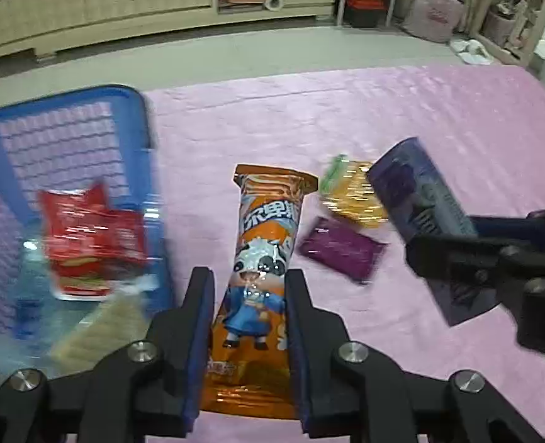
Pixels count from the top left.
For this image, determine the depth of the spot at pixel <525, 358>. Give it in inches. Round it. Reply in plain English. The distance from the camera to the spot at pixel <525, 358> is 12 in.
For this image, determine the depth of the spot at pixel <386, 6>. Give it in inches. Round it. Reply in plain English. The distance from the camera to the spot at pixel <386, 6> is 64 in.
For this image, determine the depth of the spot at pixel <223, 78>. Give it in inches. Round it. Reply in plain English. The distance from the camera to the spot at pixel <223, 78> is 51 in.
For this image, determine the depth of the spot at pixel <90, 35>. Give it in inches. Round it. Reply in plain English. The distance from the camera to the spot at pixel <90, 35> is 51 in.
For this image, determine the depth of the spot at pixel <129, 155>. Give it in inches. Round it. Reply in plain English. The distance from the camera to the spot at pixel <129, 155> is 13 in.
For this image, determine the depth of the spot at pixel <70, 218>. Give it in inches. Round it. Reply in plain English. The distance from the camera to the spot at pixel <70, 218> is 11 in.
